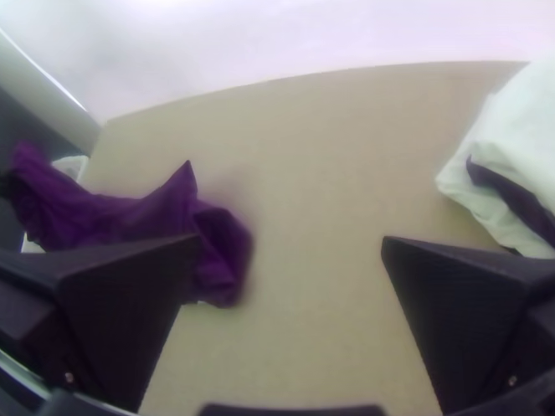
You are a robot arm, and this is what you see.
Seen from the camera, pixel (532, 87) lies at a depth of 180 mm.
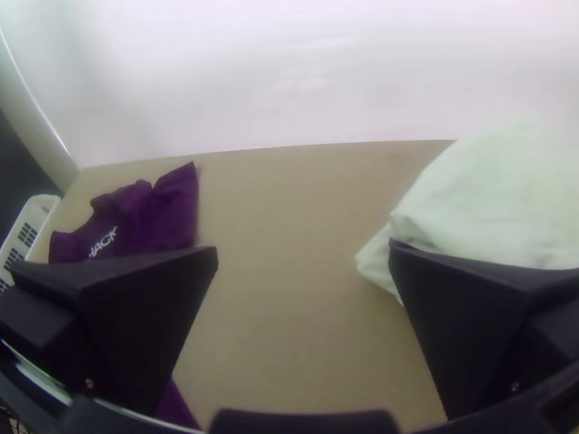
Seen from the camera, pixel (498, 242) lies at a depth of 160 mm.
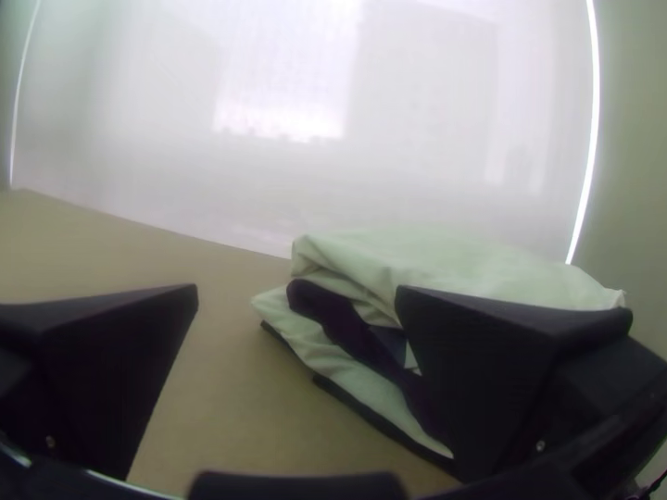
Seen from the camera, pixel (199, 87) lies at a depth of 604 mm.
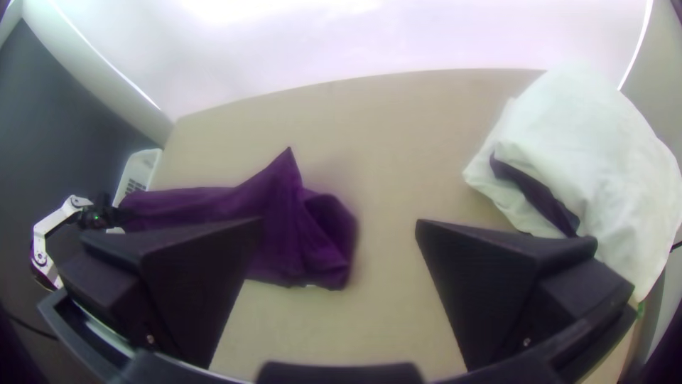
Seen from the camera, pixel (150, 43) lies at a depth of 560 mm.
